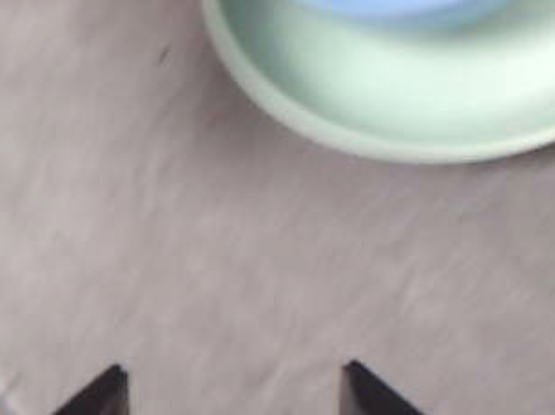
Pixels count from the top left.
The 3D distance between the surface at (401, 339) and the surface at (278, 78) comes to 12 cm.
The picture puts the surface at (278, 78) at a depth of 34 cm.
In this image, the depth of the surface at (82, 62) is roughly 38 cm.
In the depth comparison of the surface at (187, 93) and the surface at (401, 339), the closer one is the surface at (401, 339).
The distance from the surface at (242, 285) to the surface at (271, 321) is 2 cm.
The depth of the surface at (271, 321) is 31 cm.
